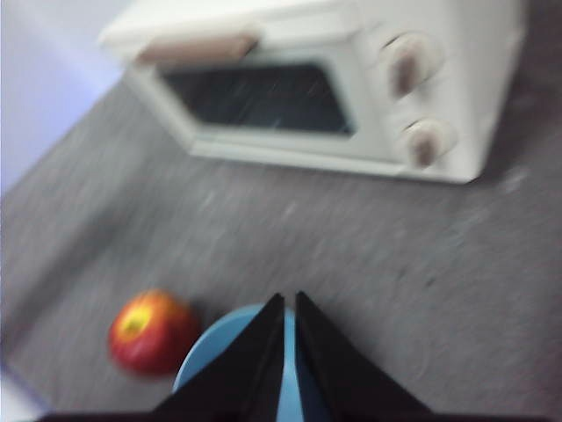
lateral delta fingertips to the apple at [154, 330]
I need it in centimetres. left 11.2 cm
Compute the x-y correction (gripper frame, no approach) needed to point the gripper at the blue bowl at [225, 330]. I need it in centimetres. left 5.1 cm, down 13.3 cm
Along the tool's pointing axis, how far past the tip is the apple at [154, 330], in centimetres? 17.1 cm
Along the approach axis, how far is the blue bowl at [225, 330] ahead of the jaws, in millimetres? 158 mm
